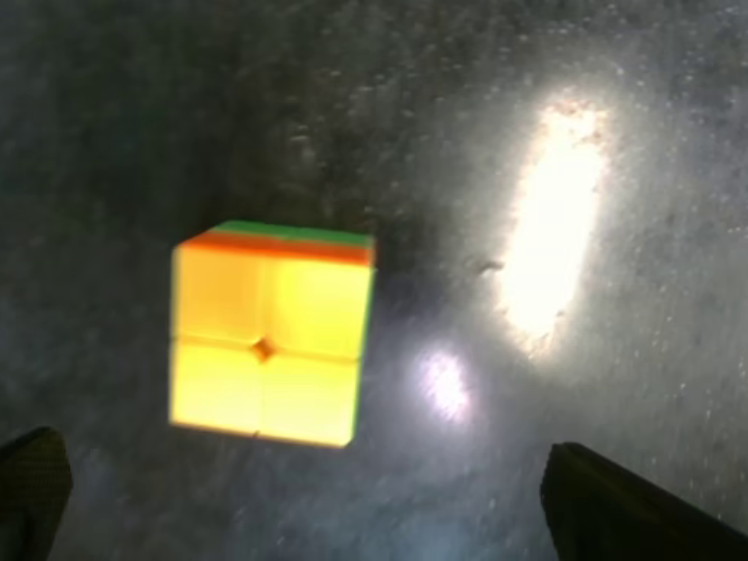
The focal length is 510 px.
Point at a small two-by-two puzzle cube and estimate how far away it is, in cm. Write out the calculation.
Pixel: (270, 334)
Endpoints: (172, 319), (362, 343)
Size in the image = √((362 − 172)² + (343 − 319)²) = 192 px
Real size ≈ 5.3 cm
Depth = focal length × real size / size in the image = 510 × 5.3 / 192 = 14.1 cm
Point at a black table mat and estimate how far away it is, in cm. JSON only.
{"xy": [5, 187], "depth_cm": 18.9}
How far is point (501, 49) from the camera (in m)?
0.158
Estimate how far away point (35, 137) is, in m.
0.183
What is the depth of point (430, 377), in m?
0.186
